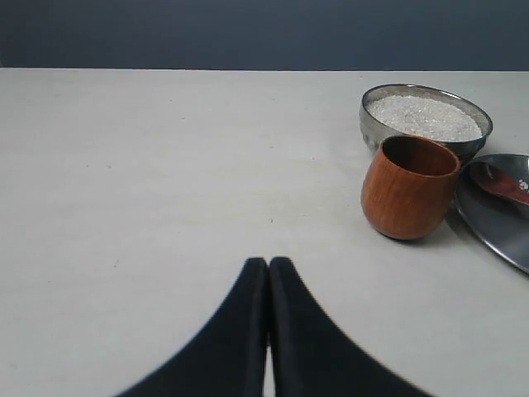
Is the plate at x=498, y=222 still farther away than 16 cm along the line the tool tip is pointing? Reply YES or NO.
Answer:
YES.
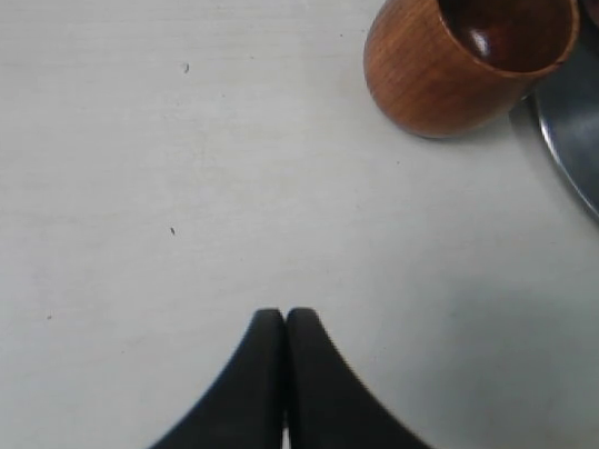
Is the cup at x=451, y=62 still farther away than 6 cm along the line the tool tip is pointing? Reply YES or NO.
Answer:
YES.
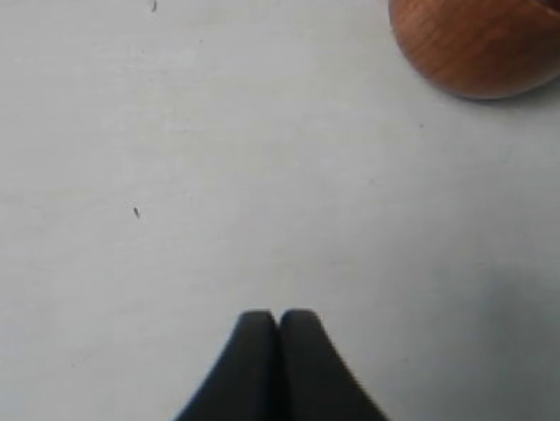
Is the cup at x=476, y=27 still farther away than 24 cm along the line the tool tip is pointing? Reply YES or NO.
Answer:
NO.
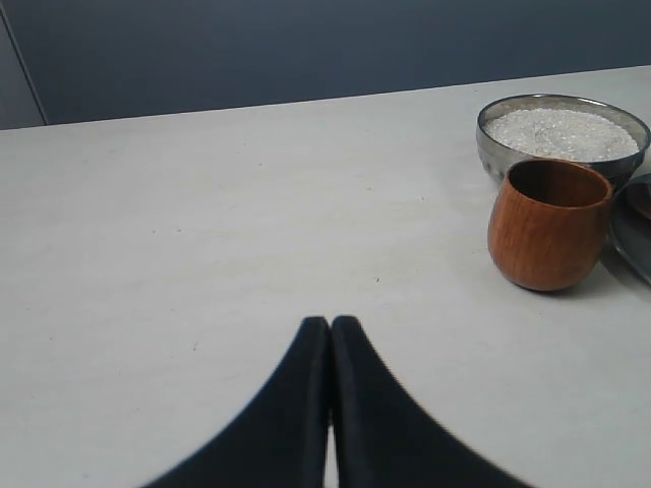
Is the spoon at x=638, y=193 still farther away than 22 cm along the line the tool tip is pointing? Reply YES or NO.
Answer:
YES.
